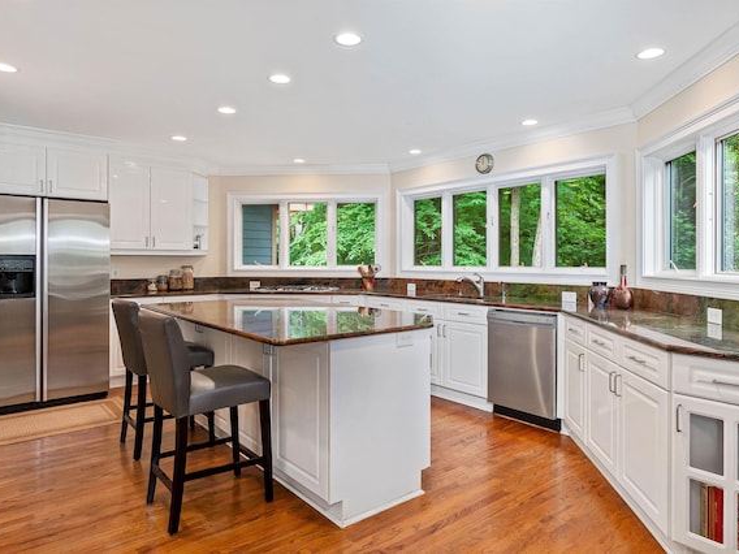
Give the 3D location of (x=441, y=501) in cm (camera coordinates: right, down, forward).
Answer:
(37, 115, 253)

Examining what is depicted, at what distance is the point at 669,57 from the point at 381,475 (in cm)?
278

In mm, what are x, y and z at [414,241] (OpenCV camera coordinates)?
(523, -415, 5747)

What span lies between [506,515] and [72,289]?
397cm

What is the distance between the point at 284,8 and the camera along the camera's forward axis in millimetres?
2283

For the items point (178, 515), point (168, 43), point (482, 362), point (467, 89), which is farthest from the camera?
point (482, 362)

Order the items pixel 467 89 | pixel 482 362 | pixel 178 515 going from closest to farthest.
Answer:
1. pixel 178 515
2. pixel 467 89
3. pixel 482 362

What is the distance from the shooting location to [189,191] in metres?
5.47

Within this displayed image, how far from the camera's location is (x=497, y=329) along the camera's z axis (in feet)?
12.7

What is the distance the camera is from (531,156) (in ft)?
14.4

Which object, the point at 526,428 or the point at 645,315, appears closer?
the point at 645,315

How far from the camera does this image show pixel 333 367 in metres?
2.29

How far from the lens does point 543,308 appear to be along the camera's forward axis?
3.56m

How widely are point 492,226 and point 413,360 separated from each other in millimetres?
2640

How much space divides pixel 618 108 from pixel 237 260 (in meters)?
4.32

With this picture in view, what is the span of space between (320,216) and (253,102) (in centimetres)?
258

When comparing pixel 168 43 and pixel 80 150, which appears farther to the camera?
pixel 80 150

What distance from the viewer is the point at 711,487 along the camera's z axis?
6.38ft

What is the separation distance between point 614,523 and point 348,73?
284cm

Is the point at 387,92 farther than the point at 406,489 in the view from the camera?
Yes

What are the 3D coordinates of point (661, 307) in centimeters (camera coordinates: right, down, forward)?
(194, 20, 325)

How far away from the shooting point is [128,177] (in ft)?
16.3

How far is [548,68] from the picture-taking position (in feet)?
9.65
